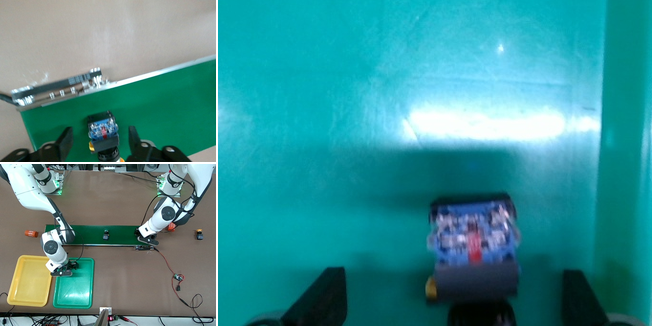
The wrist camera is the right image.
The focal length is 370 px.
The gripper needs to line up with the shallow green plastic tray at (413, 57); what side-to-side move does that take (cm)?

left by 2.1

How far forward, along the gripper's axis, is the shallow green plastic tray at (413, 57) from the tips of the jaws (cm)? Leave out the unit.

2.2

